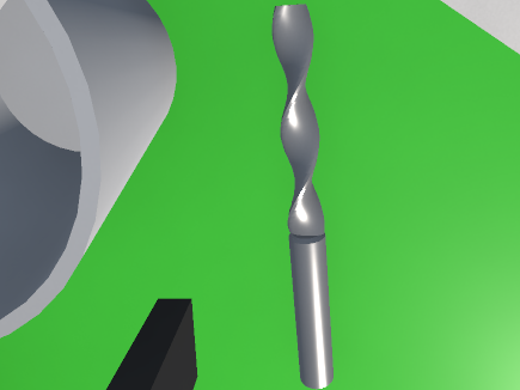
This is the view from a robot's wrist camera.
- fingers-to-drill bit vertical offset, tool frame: up 2.3 cm
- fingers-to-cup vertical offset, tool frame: up 4.7 cm
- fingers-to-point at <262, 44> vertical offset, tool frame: up 6.9 cm
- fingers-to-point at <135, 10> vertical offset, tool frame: up 7.8 cm
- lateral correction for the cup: left 11.1 cm
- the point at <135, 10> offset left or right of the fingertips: left 6.3 cm
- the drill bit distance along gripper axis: 3.4 cm
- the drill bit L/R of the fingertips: left
